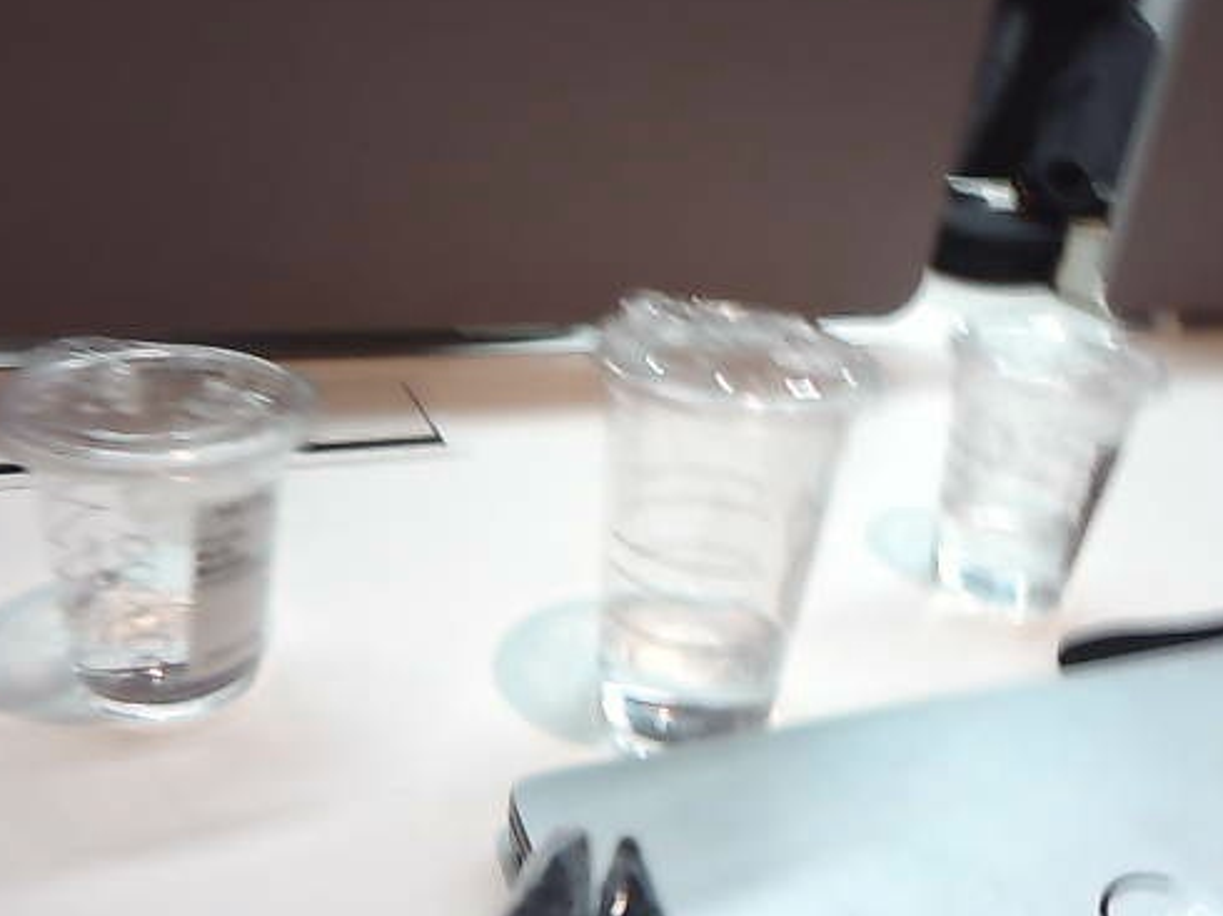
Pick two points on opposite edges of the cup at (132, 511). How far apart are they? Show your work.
Actual span ≈ 12.0 cm
Opposite edges: (95, 697), (167, 345)
Apparent span = √((167 - 95)² + (697 - 345)²) = 359 px
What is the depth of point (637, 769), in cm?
35.9
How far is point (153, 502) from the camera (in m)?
0.339
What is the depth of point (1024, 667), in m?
0.491
